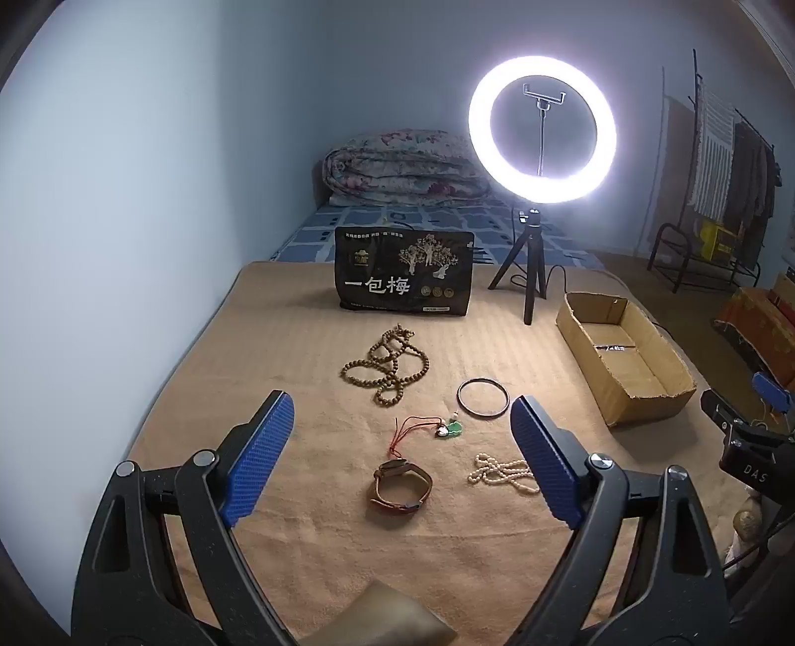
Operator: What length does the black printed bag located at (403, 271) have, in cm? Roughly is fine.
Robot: Approx. 23 cm
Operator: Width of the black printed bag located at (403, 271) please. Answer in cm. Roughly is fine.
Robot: Approx. 14 cm
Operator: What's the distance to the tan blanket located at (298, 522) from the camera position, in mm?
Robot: Approx. 238 mm
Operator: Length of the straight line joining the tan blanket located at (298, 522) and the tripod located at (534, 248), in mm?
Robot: Approx. 540 mm
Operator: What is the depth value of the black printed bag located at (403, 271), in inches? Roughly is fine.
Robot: Approx. 20 in
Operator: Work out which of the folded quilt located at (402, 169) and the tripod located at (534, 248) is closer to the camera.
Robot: The tripod
